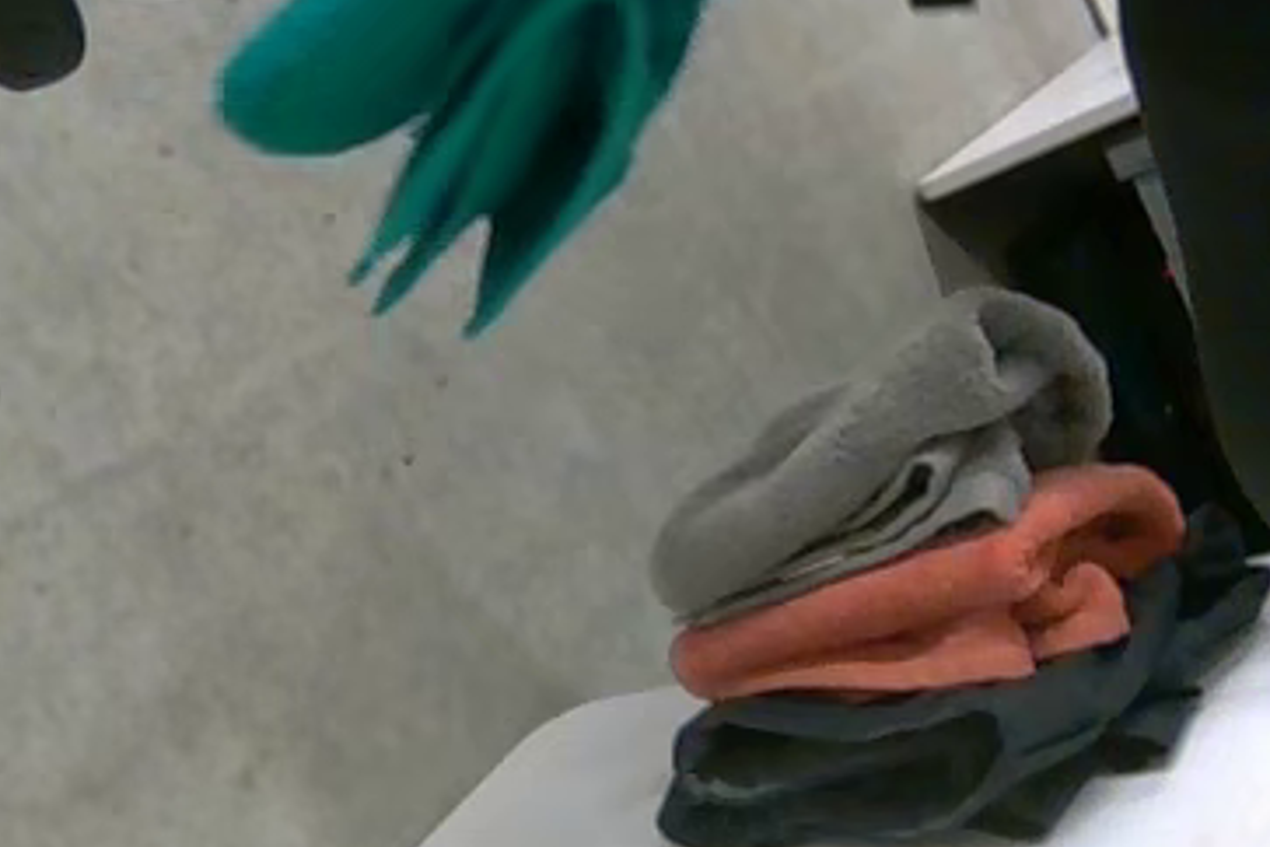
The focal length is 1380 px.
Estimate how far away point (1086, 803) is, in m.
0.555
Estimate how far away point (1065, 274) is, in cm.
191.2
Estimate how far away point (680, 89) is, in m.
1.378
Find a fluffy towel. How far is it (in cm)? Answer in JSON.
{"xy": [991, 397], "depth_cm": 55.6}
